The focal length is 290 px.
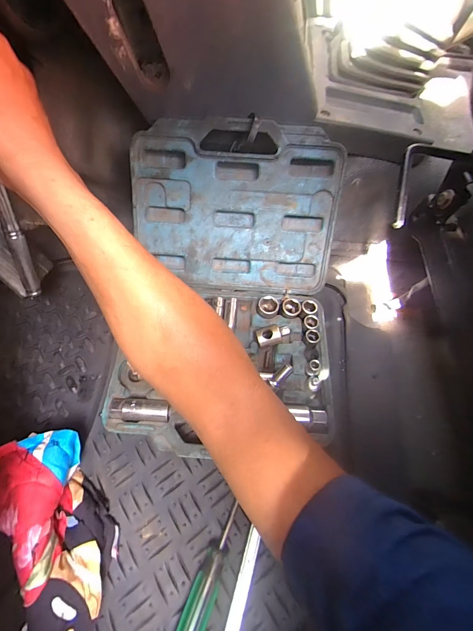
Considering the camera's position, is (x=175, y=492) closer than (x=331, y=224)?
Yes

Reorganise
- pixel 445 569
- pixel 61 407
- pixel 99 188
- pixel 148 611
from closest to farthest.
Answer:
pixel 445 569
pixel 148 611
pixel 61 407
pixel 99 188

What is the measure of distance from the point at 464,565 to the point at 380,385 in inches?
6.58

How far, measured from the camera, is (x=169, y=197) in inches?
13.87

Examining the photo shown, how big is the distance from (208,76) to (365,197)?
242 millimetres

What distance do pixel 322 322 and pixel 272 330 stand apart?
6.7 centimetres

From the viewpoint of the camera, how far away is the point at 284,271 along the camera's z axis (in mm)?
401

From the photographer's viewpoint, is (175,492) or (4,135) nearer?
(4,135)

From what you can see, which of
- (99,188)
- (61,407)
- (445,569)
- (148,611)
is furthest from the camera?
(99,188)

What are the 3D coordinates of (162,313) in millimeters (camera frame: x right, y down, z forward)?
(-58, -2, 231)

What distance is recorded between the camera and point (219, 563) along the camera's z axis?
0.275 meters

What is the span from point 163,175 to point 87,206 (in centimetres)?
15.8

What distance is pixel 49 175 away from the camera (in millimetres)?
195

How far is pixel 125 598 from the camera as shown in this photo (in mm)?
273

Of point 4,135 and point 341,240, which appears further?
point 341,240

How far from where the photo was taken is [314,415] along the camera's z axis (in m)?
0.316

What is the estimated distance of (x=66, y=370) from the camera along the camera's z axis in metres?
0.368

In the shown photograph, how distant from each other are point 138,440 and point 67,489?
77 mm

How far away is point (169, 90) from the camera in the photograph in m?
0.295

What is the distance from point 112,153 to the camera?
0.366 meters

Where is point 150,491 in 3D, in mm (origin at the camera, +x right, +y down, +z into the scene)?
(-88, 179, 307)

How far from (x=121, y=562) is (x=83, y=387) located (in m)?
0.181

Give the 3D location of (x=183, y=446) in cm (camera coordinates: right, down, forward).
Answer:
(-5.3, 13.1, 30.2)
